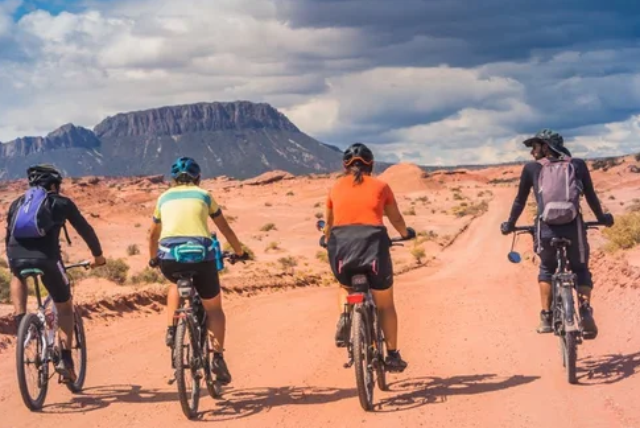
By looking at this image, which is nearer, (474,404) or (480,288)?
(474,404)

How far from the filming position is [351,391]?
8.19m

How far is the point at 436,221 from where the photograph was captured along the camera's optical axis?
5052cm

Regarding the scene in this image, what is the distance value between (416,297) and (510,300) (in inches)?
75.5

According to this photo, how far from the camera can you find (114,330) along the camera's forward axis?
12250mm

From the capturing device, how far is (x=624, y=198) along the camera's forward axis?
6458 cm

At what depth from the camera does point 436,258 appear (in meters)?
28.0

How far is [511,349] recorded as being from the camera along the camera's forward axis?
32.9ft

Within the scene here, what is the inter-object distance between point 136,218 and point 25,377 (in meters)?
47.9

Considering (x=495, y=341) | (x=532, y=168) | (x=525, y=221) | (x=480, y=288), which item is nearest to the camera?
(x=532, y=168)

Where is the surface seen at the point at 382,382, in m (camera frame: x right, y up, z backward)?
(0.63, -1.70, -8.05)

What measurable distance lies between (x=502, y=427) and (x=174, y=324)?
308cm

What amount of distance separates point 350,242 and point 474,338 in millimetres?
4295

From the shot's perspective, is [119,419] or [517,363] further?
[517,363]

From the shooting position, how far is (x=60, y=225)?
25.7 ft

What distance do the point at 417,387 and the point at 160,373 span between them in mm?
3126

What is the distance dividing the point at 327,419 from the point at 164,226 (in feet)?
7.58

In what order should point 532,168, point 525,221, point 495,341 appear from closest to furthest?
point 532,168
point 495,341
point 525,221

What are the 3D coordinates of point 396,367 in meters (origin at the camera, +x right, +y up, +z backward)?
(0.75, -1.50, -7.79)

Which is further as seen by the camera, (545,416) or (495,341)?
(495,341)

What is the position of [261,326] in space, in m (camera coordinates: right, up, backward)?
(-0.91, -1.77, -12.47)

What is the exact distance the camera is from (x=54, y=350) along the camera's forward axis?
26.1ft

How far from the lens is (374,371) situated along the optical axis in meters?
7.86
